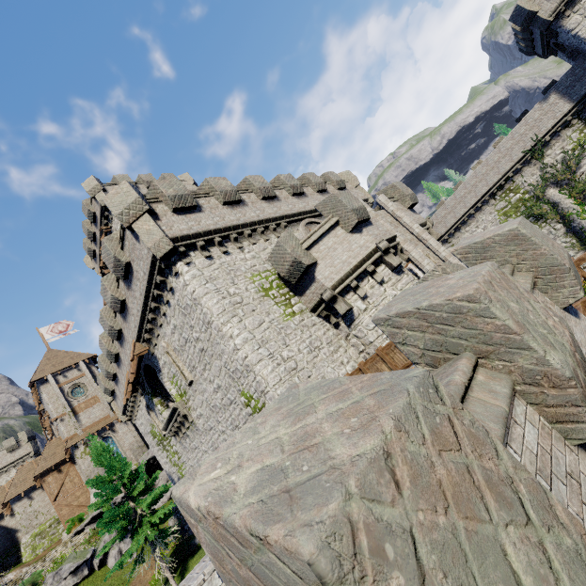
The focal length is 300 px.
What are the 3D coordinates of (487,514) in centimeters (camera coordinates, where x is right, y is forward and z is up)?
(95, 148, -108)

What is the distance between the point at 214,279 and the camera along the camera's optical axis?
13169mm

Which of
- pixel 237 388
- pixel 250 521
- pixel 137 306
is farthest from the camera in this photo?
pixel 137 306

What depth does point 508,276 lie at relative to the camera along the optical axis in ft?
13.2

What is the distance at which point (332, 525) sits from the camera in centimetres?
115

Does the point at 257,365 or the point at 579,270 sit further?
the point at 579,270

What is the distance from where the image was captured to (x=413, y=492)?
1384 millimetres

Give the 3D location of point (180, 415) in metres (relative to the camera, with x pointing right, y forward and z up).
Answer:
(-6.57, 17.47, -7.08)

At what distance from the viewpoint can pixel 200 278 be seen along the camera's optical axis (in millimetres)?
12898

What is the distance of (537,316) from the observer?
11.6 ft

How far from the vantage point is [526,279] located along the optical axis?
5.83m

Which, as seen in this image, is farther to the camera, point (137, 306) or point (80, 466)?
point (80, 466)

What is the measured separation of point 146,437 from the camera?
80.5 ft

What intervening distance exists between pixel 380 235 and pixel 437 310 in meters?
11.5

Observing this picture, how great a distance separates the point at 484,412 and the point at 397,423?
175cm

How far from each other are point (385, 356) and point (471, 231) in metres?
32.2

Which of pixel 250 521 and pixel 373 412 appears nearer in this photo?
pixel 250 521

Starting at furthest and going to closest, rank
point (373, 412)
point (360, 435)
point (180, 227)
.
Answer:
point (180, 227)
point (373, 412)
point (360, 435)

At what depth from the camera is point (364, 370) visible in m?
12.2

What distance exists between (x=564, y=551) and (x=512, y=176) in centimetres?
4010

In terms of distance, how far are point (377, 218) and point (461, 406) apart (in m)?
14.7

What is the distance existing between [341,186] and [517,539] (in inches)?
1020

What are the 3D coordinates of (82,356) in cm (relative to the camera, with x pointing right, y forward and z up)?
(-2745, 3899, -829)
